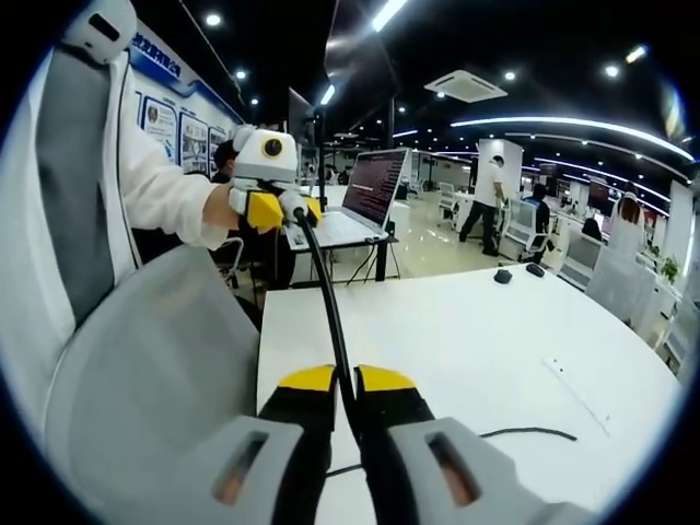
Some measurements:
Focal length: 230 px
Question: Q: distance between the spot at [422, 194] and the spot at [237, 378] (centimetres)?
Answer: 596.3 centimetres

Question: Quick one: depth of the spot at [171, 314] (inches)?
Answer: 9.6 inches

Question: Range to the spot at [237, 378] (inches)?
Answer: 12.6 inches

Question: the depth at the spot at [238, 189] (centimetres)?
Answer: 20.0 centimetres

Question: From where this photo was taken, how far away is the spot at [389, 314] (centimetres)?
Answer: 54.0 centimetres

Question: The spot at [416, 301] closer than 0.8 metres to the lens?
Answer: yes

